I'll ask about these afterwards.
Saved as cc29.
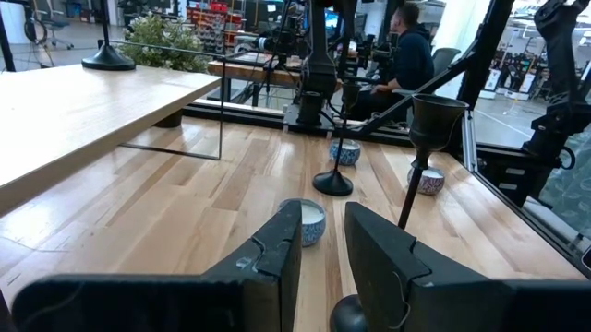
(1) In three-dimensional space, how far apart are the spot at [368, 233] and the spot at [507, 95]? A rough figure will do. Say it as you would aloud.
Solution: four hundred fifty-two centimetres
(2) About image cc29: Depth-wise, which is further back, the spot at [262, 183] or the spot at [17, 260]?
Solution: the spot at [262, 183]
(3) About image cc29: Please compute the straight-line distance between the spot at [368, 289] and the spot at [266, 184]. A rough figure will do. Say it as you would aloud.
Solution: forty-two centimetres
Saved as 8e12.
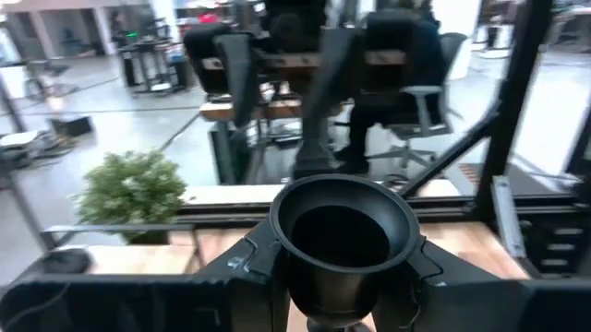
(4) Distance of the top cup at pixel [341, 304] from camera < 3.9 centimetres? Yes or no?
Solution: no
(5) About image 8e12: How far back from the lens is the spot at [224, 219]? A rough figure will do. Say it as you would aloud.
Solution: seventy-one centimetres
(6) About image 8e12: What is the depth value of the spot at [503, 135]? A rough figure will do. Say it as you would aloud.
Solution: fifty-seven centimetres
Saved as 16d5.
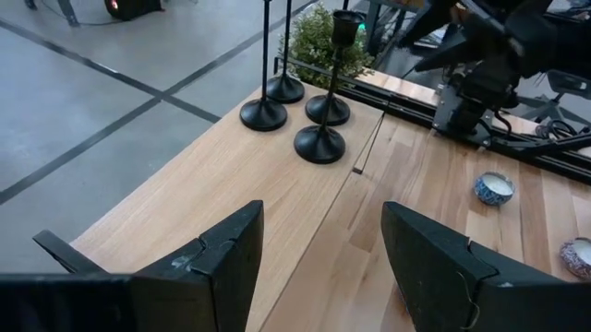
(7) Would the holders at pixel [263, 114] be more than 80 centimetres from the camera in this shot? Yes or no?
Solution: no
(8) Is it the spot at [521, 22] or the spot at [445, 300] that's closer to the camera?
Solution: the spot at [445, 300]
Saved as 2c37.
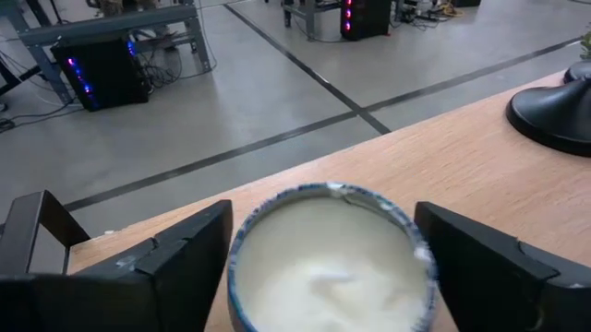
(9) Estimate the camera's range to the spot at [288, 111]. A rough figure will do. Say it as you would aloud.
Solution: one hundred eighty-eight centimetres
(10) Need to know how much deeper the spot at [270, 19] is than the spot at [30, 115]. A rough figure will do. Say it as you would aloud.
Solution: one hundred one centimetres
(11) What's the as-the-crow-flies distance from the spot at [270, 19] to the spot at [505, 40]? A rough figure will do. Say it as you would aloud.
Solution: two hundred thirteen centimetres
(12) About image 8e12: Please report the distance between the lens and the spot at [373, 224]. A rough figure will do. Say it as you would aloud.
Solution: eight centimetres
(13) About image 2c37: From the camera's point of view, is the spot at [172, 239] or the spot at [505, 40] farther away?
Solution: the spot at [505, 40]
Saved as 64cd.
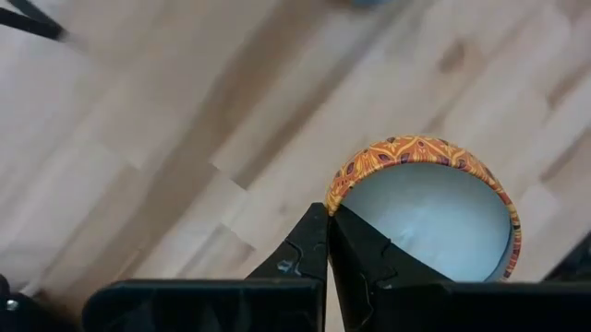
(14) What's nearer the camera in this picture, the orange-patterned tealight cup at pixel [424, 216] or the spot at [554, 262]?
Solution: the orange-patterned tealight cup at pixel [424, 216]
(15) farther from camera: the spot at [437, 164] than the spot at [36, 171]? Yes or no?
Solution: no
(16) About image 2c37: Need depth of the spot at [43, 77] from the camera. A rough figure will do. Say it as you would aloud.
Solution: two hundred thirty-seven centimetres
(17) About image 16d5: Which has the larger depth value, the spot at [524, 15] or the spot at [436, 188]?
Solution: the spot at [436, 188]
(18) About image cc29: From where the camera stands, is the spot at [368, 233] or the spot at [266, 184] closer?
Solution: the spot at [368, 233]
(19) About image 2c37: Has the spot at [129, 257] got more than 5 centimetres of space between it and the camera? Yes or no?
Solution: yes
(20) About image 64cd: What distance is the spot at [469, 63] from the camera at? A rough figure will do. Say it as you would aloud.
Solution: twenty-eight centimetres
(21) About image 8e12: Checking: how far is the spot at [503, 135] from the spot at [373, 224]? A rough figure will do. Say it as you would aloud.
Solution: sixty-two centimetres
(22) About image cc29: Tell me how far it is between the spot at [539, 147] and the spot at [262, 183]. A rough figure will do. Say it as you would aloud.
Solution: seventy-six centimetres
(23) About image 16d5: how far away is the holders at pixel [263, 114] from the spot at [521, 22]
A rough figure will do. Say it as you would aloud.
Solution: thirty-one centimetres
